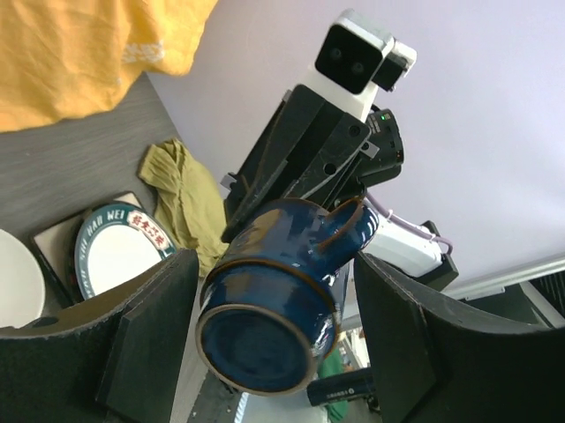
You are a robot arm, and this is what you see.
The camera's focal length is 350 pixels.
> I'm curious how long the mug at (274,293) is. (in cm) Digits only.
8.5
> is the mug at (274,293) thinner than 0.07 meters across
Yep
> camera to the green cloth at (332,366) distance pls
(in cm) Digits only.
122.6
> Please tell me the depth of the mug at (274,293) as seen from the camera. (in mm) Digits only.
115
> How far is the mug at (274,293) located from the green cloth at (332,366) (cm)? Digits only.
123.8
